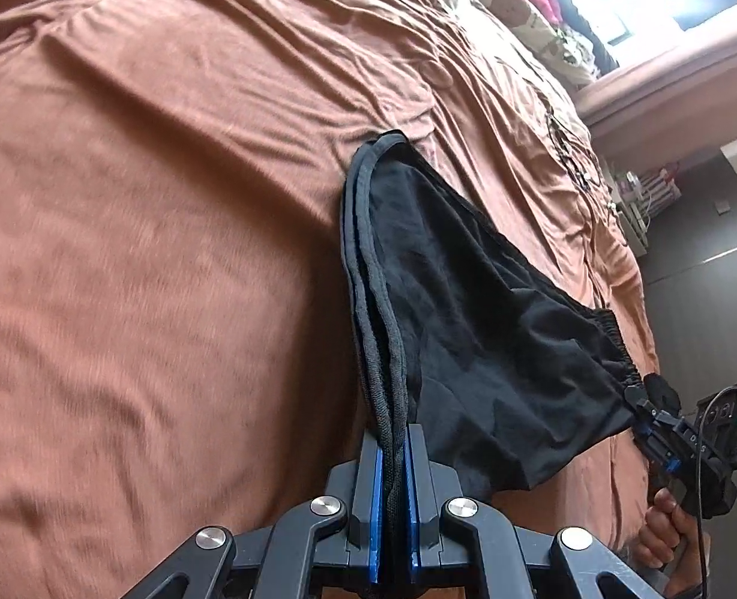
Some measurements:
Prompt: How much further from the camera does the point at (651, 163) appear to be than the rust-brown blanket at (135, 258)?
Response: 122.3 cm

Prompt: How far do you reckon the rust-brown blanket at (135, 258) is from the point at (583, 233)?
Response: 68.2 cm

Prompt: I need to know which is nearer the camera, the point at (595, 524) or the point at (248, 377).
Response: The point at (248, 377)

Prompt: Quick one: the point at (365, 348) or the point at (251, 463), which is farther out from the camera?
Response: The point at (251, 463)

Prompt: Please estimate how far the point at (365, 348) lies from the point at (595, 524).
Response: 43.7 cm

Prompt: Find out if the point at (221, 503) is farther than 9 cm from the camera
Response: Yes

